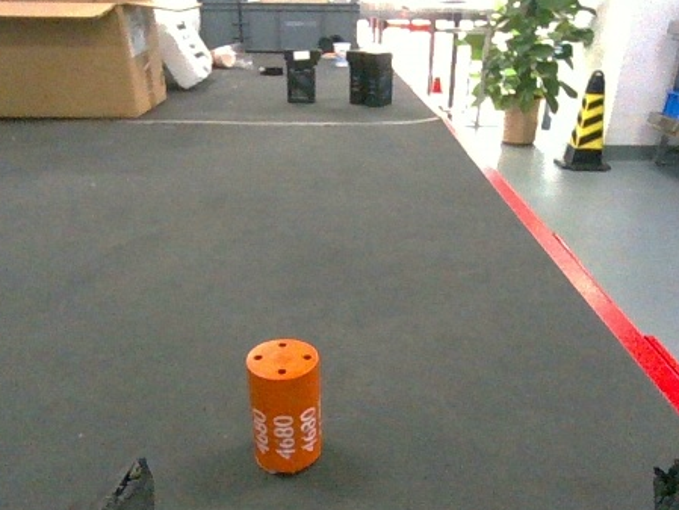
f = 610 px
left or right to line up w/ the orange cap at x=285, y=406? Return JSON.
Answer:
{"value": "left"}
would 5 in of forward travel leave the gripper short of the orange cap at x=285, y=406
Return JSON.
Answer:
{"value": true}
